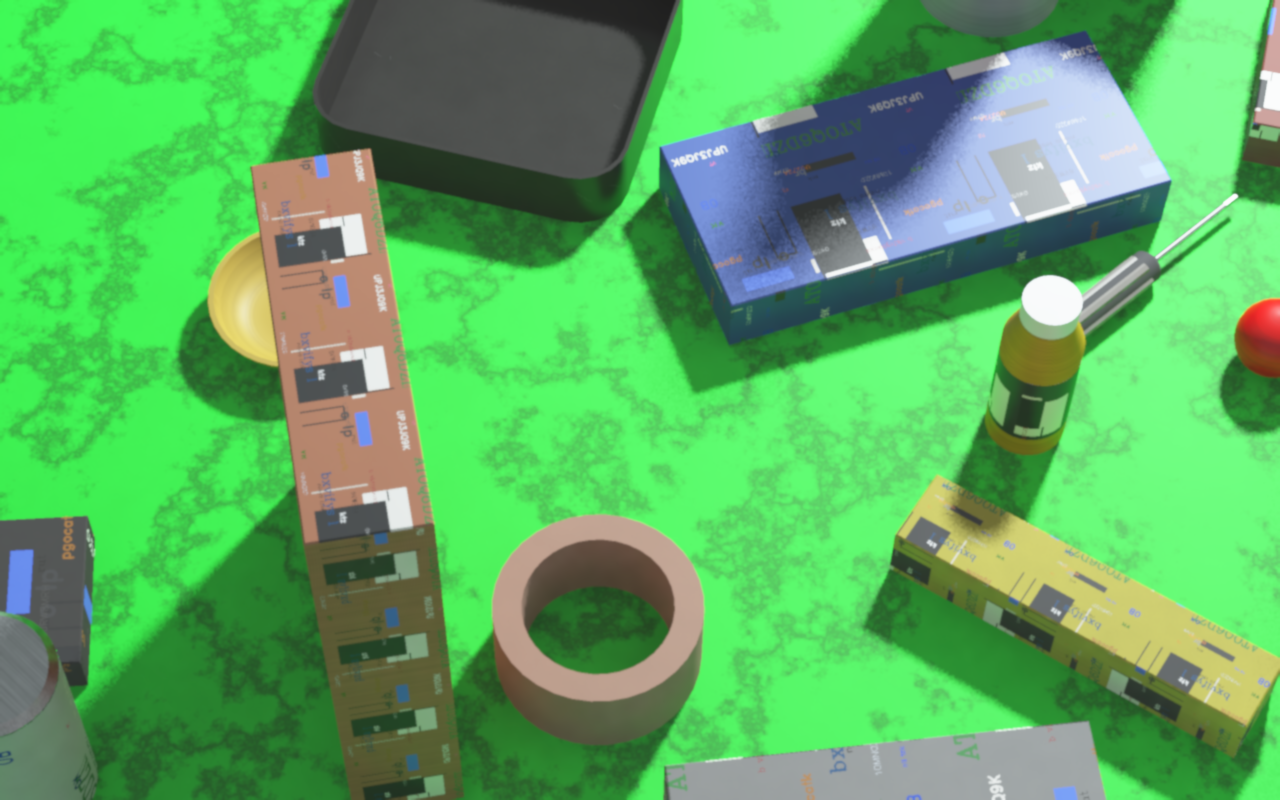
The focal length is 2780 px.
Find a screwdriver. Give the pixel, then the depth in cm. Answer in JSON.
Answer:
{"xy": [1131, 279], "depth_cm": 152.1}

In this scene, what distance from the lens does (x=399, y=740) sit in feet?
4.284

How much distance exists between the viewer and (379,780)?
4.386ft

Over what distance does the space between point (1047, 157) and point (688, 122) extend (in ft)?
0.684

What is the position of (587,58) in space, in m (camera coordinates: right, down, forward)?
(-0.031, -0.199, 1.625)

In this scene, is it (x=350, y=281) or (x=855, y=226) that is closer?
(x=350, y=281)

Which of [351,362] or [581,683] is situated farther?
[581,683]

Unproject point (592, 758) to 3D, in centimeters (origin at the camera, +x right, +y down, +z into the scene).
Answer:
(-2.4, 17.8, 138.3)

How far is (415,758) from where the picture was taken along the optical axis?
1324 mm

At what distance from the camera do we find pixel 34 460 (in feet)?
4.841

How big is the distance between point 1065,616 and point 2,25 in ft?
2.359

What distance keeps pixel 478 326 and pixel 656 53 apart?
216mm

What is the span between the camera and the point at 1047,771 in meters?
1.309

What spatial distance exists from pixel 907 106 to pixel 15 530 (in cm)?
54.2

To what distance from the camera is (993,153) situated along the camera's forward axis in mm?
1545

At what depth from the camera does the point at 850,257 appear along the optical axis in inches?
59.25

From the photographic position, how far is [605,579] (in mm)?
1430

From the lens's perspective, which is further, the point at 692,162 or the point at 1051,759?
the point at 692,162
